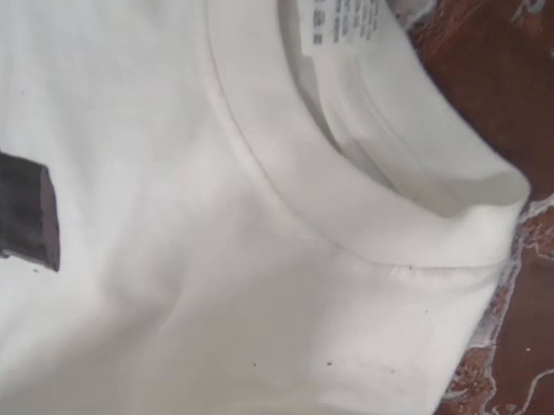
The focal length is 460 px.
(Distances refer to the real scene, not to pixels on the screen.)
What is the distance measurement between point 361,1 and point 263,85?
0.122 ft

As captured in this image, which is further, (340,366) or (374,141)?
(340,366)

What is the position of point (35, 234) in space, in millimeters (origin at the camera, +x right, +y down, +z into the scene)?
(-89, 10, 172)

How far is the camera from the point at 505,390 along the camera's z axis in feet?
0.614

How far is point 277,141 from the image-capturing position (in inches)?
6.27

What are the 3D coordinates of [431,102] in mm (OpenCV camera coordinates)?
(50, -30, 157)

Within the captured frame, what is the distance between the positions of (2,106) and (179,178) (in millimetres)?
62

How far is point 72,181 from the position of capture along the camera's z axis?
0.545 ft

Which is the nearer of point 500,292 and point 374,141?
point 374,141

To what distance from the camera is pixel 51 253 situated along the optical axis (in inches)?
6.81

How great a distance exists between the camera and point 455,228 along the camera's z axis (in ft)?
0.502

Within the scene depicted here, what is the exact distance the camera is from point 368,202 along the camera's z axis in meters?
0.156

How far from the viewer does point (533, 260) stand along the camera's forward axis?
0.570ft

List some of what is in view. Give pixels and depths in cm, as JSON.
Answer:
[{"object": "collar", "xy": [276, 126], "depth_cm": 15.8}]

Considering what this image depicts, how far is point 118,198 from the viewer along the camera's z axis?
167mm

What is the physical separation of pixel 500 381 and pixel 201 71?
163 mm

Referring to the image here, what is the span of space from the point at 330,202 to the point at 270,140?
0.091ft
